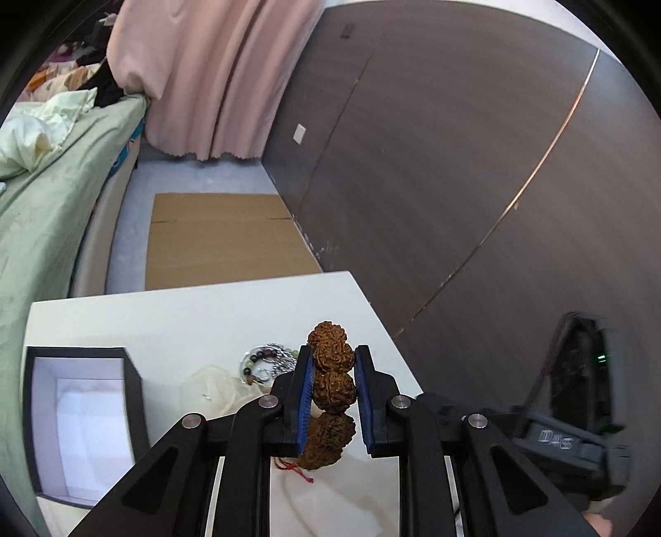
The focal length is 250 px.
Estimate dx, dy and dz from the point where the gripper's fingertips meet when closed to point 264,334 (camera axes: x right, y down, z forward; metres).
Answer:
(-0.070, 0.014, 0.122)

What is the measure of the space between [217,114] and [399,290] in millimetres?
1308

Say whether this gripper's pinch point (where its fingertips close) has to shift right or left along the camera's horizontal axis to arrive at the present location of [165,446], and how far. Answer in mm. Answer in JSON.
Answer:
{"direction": "left", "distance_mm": 47}

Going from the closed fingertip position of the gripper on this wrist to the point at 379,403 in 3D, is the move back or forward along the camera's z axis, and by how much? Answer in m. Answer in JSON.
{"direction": "back", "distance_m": 0.053}

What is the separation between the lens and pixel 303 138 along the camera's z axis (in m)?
1.08

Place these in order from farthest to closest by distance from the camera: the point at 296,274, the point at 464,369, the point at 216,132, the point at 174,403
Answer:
the point at 216,132, the point at 296,274, the point at 464,369, the point at 174,403

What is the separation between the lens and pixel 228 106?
3.419 feet

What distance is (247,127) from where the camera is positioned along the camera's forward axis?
3.945 feet

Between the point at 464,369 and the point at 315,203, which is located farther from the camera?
the point at 315,203

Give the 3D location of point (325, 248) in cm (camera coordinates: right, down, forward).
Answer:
(-2.7, -15.8, 101.3)

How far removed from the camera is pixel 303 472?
0.17 metres

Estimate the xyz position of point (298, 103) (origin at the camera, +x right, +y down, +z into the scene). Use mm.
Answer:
(-178, -972, 1083)

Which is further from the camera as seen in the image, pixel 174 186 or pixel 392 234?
pixel 174 186

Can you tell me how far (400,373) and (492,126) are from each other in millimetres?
581

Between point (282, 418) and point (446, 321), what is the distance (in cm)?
61.9

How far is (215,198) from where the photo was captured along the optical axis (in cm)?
109.4

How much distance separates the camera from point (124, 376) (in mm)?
119

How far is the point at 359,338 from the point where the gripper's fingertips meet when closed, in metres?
0.17

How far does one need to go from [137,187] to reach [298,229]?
89.1 cm

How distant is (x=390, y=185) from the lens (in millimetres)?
708

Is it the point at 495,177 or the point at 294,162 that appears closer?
the point at 495,177

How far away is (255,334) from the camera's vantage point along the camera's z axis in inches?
9.79

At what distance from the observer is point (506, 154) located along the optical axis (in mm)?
413

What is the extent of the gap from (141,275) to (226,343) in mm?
709

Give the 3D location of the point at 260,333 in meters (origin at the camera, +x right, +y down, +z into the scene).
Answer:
(-0.074, 0.047, 0.252)

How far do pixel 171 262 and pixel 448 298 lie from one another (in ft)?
2.92

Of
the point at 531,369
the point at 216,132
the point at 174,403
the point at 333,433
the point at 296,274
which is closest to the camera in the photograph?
the point at 333,433
